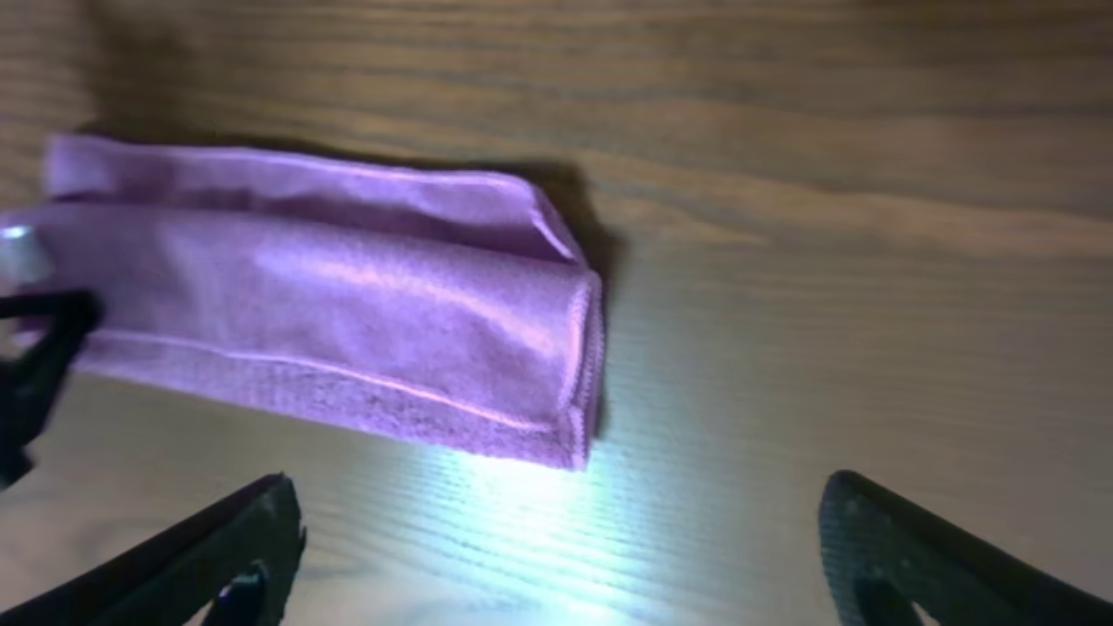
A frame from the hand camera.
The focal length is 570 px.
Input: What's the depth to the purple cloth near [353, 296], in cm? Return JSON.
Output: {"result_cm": 25.5}
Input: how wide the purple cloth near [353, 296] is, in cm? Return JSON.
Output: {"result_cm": 12.3}
